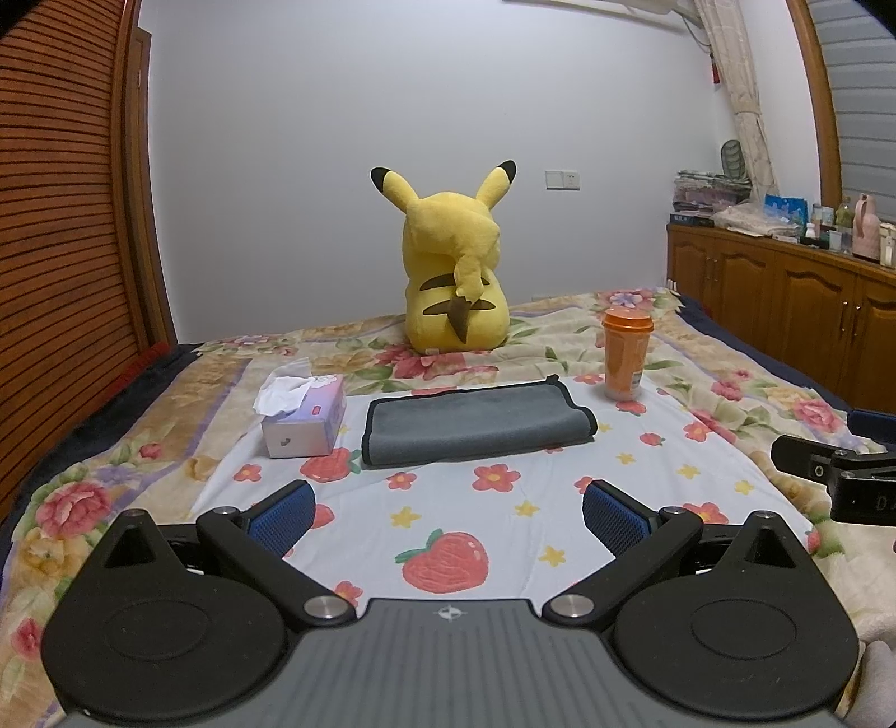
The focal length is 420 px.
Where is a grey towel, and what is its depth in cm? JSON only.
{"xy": [476, 423], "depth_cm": 55.8}
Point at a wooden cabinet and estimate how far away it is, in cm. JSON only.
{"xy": [784, 314], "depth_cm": 116.0}
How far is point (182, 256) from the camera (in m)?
1.630
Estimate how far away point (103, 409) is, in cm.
59.0
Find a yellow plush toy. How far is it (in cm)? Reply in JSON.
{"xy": [454, 280], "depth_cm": 86.3}
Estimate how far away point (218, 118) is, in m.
1.392
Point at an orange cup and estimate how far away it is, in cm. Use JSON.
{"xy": [626, 356], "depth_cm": 58.8}
